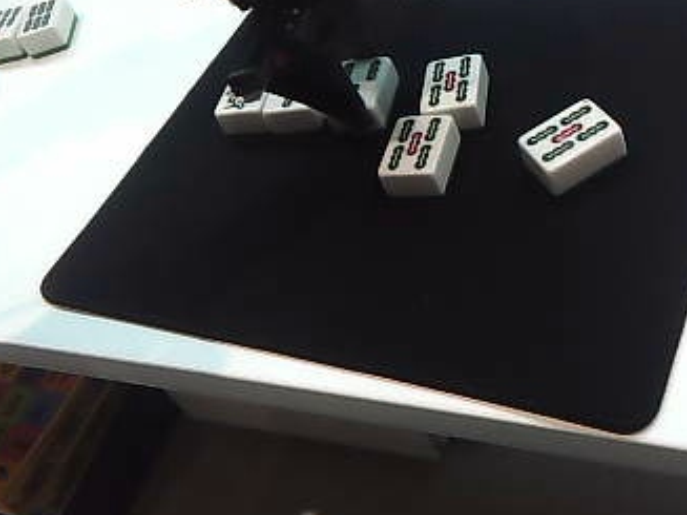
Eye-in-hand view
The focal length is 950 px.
Pick the nearer of the spot at pixel 80,469 and the spot at pixel 633,305.
=> spot at pixel 633,305
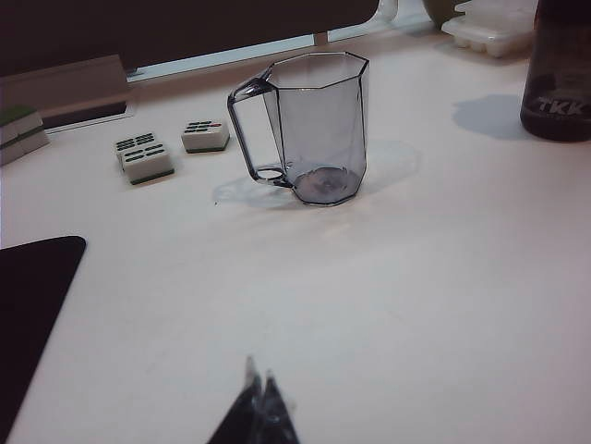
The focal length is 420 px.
Pick the nearer of the spot at pixel 242,341 and the spot at pixel 56,47.
=> spot at pixel 242,341
